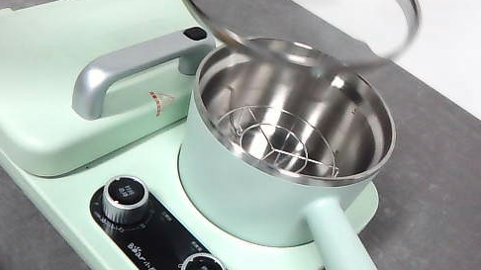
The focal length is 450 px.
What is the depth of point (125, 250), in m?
0.32
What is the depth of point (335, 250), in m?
0.29
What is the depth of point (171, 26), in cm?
45.0
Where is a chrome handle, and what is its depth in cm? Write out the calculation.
Pixel: (188, 45)
Opposite edges: (72, 99), (209, 36)
Size in the image = √((209 - 72)² + (99 - 36)²) = 151 px
Real size ≈ 12.7 cm
Distance = focal length · real size / size in the image = 450 · 12.7 / 151 = 37.8 cm
